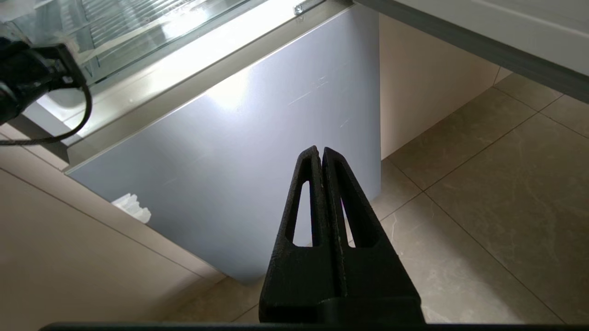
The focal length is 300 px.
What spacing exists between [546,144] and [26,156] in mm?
1534

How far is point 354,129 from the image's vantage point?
0.769m

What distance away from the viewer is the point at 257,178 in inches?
27.59

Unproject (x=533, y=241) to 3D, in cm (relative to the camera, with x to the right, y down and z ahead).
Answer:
(76.8, 24.7, 95.1)

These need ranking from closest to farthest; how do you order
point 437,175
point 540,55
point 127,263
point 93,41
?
point 540,55 → point 93,41 → point 127,263 → point 437,175

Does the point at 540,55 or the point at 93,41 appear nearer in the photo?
the point at 540,55

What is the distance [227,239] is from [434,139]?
0.931 meters

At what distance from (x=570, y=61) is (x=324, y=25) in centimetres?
35.7

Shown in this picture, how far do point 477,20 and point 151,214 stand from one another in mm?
631

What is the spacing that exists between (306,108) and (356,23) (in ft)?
0.619

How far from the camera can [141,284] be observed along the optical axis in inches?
35.00

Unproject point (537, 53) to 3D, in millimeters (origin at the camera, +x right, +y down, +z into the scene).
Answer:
(246, -114, 300)

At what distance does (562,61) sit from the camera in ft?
0.936

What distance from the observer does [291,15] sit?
55.1 cm

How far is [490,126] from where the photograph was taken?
1.210m

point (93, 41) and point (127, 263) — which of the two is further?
point (127, 263)

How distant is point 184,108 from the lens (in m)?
0.490

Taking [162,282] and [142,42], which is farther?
[162,282]

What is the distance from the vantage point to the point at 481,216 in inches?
40.58

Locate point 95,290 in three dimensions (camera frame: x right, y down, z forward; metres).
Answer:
(-0.541, 0.341, 0.800)

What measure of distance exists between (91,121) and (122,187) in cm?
12.3

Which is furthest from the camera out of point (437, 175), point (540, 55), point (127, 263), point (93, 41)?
point (437, 175)

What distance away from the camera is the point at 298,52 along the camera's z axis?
0.534m
